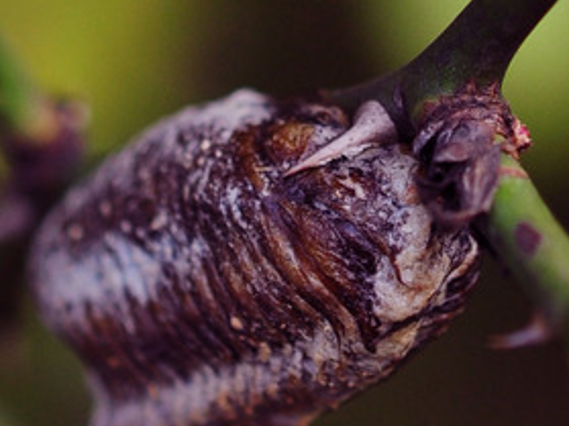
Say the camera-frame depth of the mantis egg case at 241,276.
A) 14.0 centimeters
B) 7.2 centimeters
A
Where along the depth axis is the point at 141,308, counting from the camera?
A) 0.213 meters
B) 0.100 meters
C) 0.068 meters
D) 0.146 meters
D
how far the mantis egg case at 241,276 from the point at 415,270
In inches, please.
0.4 inches
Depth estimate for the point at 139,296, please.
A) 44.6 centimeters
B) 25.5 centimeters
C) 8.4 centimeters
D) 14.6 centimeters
D
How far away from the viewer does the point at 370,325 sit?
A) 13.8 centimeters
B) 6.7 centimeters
A
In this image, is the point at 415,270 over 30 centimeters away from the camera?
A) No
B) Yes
A
